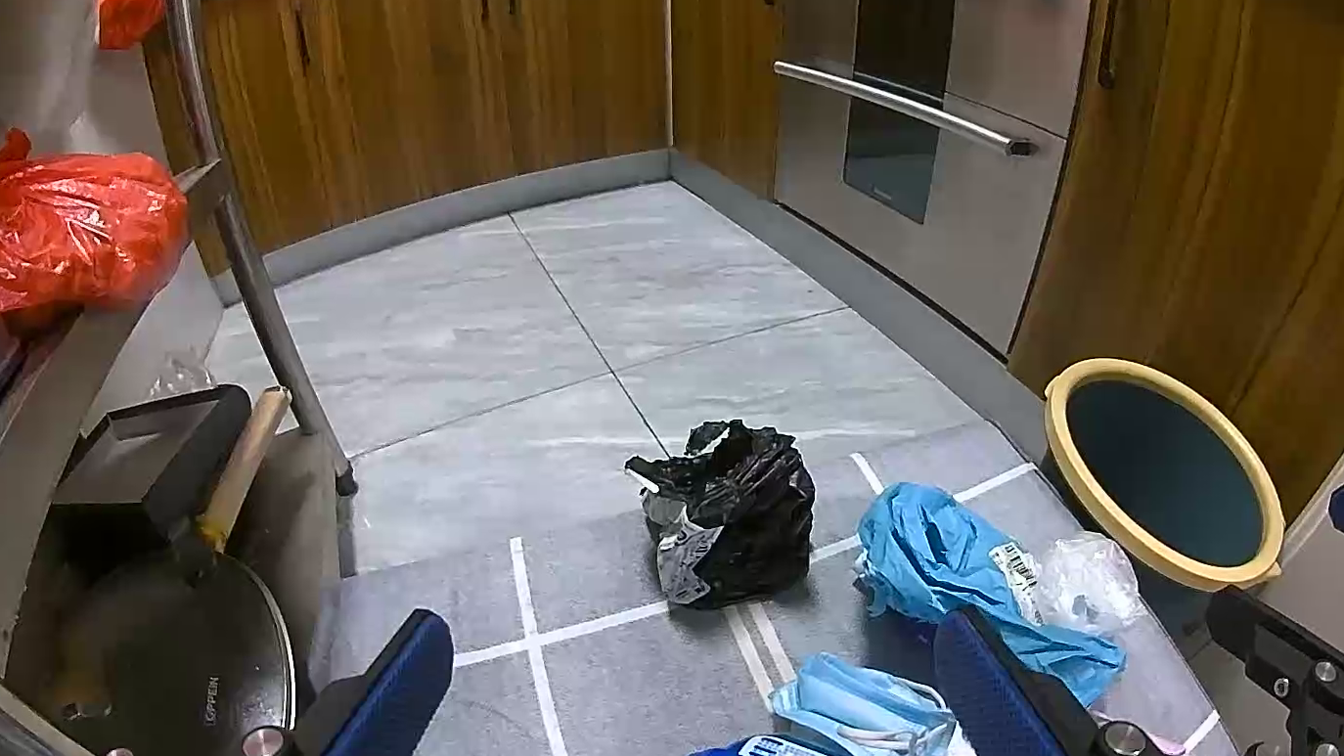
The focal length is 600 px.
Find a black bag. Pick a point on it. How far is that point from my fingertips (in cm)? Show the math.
Where the fingertips would meet: pixel (686, 608), depth ~ 13.1 cm
Black bag: pixel (731, 519), depth ~ 30.7 cm
Ahead = object depth - fingertip depth = 30.7 - 13.1 = 17.6 cm
Right of the fingertips ~ 2.3 cm
Down from the fingertips ~ 0.0 cm
Straight-line distance = sqrt(ahead**2 + right**2 + down**2) = sqrt(17.6**2 + 2.3**2 + 0.0**2) = 17.7 cm
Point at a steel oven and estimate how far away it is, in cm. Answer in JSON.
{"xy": [931, 94], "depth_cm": 64.6}
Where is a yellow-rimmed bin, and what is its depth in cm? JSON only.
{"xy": [1166, 475], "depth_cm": 47.2}
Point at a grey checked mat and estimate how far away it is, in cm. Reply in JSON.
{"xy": [540, 749], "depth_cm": 27.5}
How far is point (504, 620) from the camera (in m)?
0.33
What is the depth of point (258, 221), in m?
1.03
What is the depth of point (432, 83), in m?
1.04
